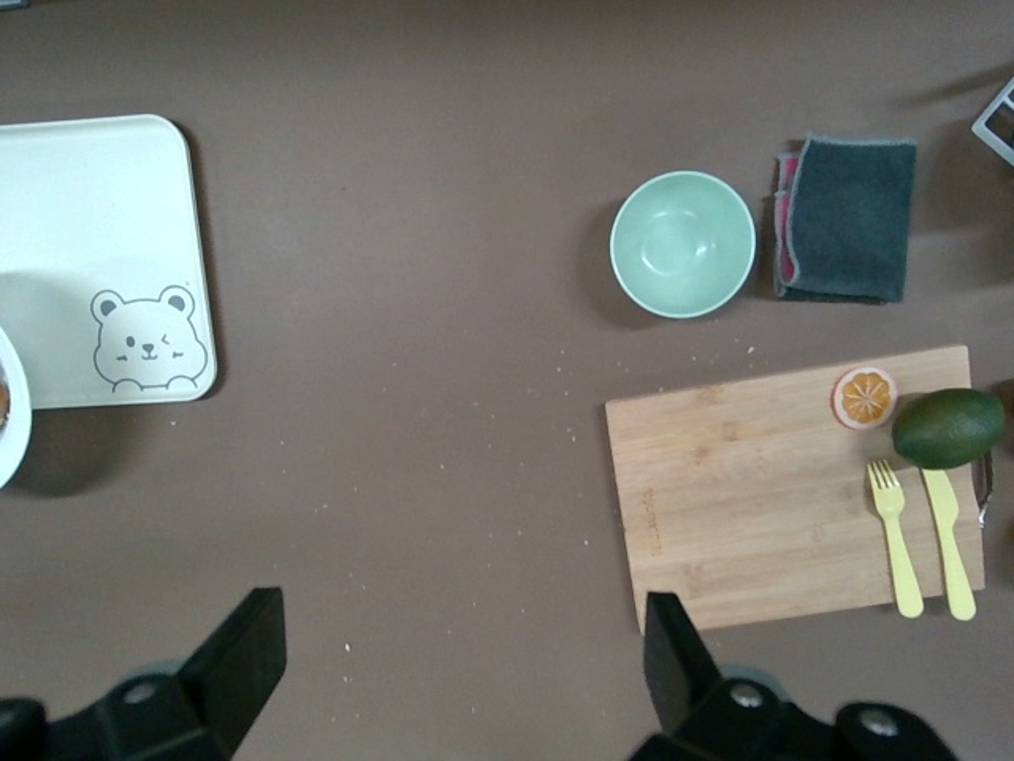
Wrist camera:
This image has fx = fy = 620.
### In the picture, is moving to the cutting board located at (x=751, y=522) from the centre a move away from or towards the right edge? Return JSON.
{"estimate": "towards"}

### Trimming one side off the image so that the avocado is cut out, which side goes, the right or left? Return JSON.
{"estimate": "right"}

